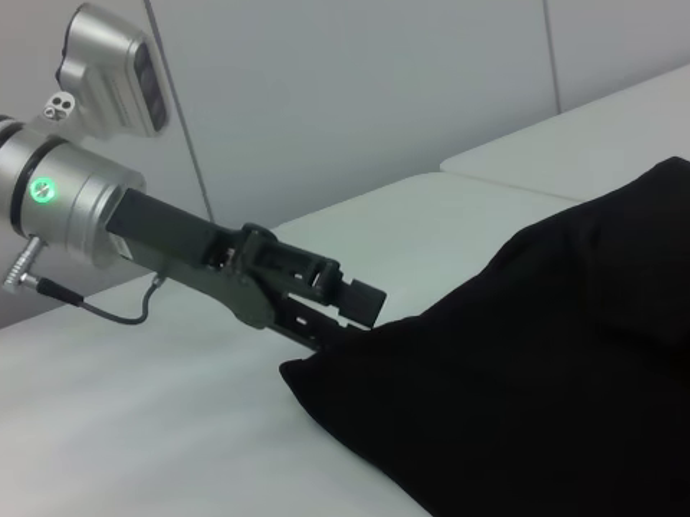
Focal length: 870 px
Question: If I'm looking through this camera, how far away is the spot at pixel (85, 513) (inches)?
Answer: About 17.3 in.

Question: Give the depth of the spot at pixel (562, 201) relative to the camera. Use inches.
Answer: About 27.1 in.

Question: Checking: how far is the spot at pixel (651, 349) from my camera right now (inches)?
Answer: About 17.7 in.

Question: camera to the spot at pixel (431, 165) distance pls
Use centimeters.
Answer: About 92.6 cm.

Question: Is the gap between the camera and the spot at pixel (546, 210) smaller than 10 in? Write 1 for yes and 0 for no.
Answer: 0

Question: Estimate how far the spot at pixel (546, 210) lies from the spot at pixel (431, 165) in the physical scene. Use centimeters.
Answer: About 26.1 cm.

